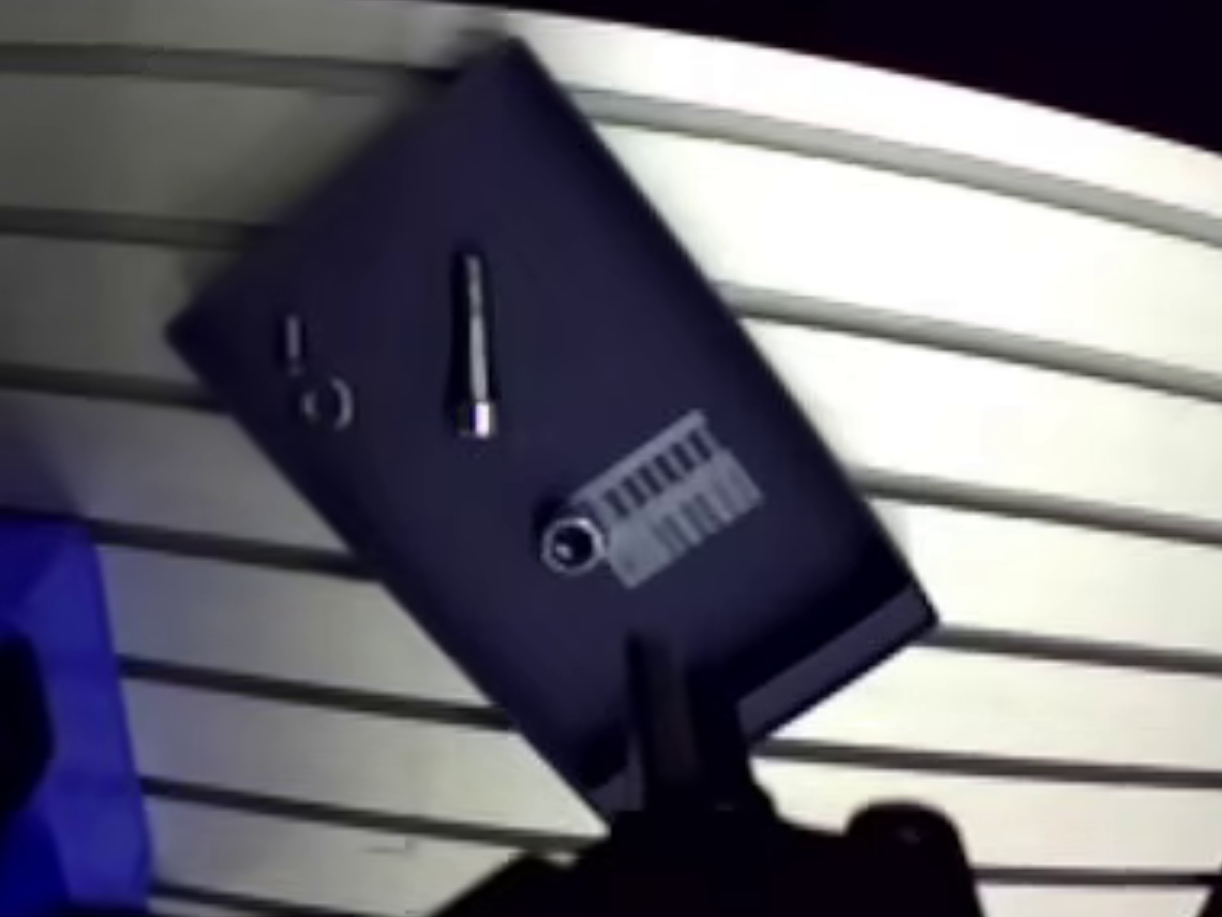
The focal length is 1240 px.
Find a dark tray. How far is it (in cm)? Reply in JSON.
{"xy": [779, 603], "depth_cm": 38.1}
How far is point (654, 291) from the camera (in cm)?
34.4
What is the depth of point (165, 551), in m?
0.387
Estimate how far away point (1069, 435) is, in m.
0.364
